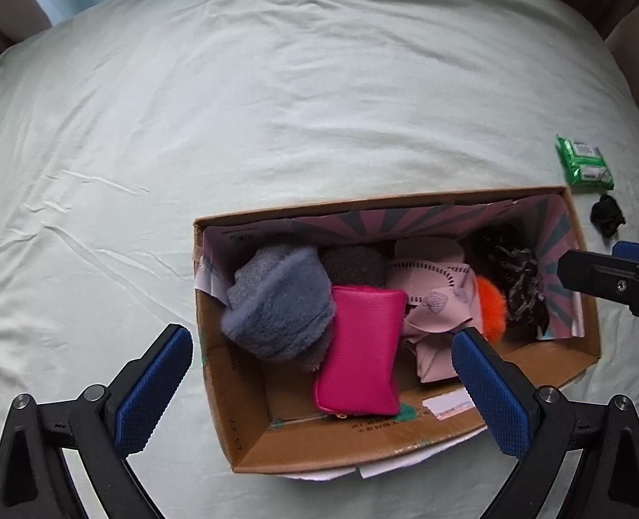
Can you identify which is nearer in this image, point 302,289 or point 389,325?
point 302,289

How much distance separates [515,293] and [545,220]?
0.08 meters

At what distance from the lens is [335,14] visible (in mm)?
329

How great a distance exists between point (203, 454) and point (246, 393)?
0.11 metres

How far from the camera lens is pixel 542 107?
0.32 meters

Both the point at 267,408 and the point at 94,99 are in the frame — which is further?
the point at 94,99

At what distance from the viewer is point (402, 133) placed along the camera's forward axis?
0.989ft

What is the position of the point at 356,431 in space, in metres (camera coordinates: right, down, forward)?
(0.026, 0.124, 0.197)

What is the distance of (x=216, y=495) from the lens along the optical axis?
0.748ft

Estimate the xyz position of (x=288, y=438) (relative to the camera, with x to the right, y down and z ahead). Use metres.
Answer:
(-0.023, 0.133, 0.201)

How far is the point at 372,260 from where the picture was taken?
0.864ft

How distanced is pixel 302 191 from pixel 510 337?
255 millimetres

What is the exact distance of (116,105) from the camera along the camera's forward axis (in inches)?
11.81

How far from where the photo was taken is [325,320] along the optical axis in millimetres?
195

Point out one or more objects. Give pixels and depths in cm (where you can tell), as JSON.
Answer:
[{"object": "bed", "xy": [223, 109], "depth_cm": 30.1}, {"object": "black scrunchie", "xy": [606, 215]}, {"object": "cardboard box", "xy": [243, 440], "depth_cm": 18.1}, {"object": "pink pouch", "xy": [361, 350], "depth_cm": 20.6}, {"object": "green wipes packet", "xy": [584, 162]}, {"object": "pale pink cloth", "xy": [433, 300], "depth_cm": 20.7}]

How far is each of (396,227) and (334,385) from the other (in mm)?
127

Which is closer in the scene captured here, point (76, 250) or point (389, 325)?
point (389, 325)

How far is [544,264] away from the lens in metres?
0.24
